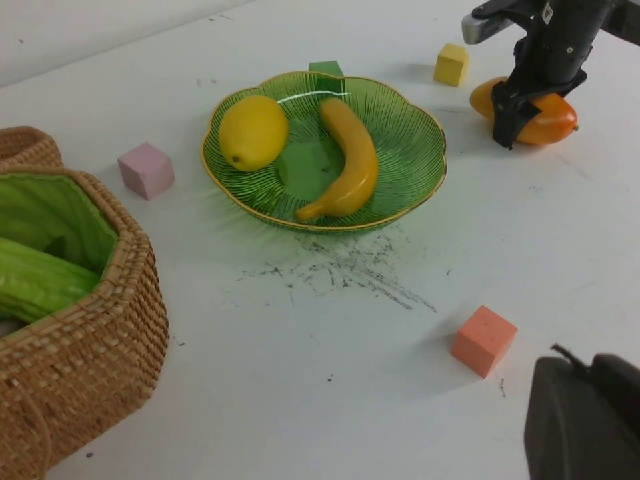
* **the spot at (247, 191) depth value (cm):** 60
* **the spot at (100, 419) depth value (cm):** 42
* **farther from camera (the spot at (169, 70) vs the spot at (229, 221)):** spot at (169, 70)
* **the spot at (247, 191) / the spot at (229, 221) distance (cm):** 4
* **more distant of the spot at (192, 382) / the spot at (228, 239):** spot at (228, 239)
